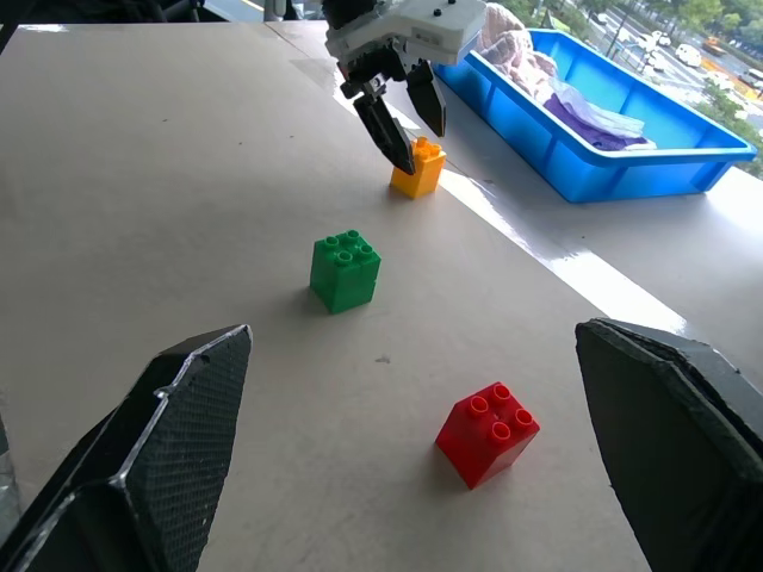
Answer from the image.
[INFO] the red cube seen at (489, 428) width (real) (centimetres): 4.5
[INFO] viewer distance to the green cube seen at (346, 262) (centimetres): 26.8
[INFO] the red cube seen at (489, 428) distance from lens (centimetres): 21.0
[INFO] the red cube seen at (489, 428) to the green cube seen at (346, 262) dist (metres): 0.119
